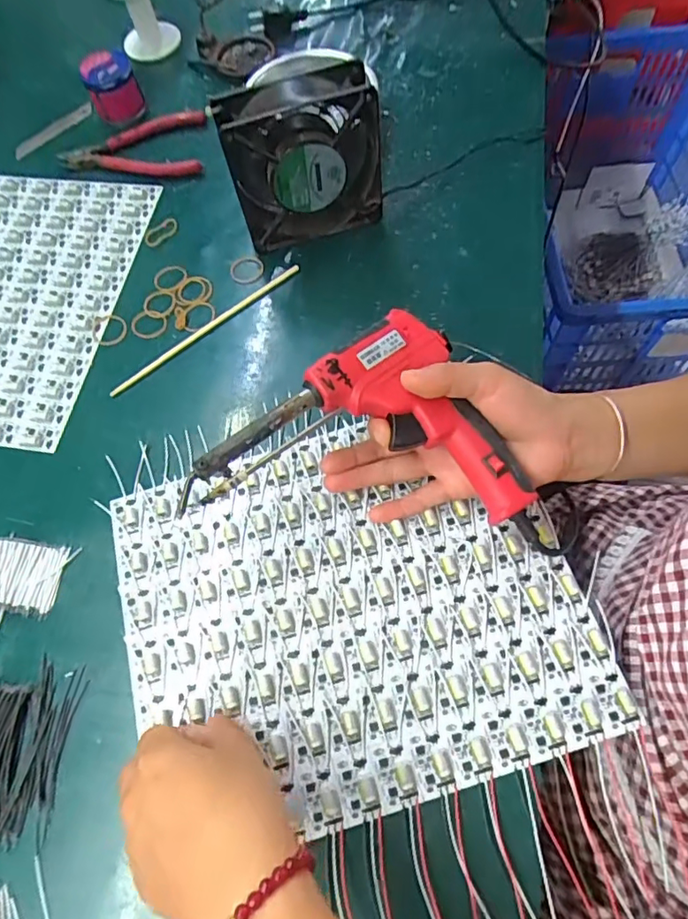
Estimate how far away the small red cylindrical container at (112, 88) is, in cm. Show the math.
Endpoints: (98, 51), (128, 125)
Actual span ≈ 8.6 cm
Span in pixels = √((128 − 98)² + (125 − 51)²) = 80 px
Focal length ≈ 550 px
Depth = focal length × actual span ÷ span in pixels = 550 × 8.6 ÷ 80 = 59.1 cm
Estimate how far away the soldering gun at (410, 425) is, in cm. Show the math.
Endpoints: (185, 481), (577, 524)
Actual span ≈ 24.9 cm
Span in pixels = √((577 − 185)² + (524 − 481)²) = 394 px
Depth = focal length × actual span ÷ span in pixels = 550 × 24.9 ÷ 394 = 34.8 cm
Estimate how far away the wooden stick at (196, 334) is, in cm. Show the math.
Endpoints: (109, 396), (299, 267)
Actual span ≈ 19.5 cm
Span in pixels = √((299 − 109)² + (396 − 267)²) = 230 px
Depth = focal length × actual span ÷ span in pixels = 550 × 19.5 ÷ 230 = 46.6 cm
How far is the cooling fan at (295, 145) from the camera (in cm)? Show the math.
Endpoints: (223, 155), (380, 109)
Actual span ≈ 13.8 cm
Span in pixels = √((380 − 223)² + (155 − 109)²) = 164 px
Depth = focal length × actual span ÷ span in pixels = 550 × 13.8 ÷ 164 = 46.3 cm
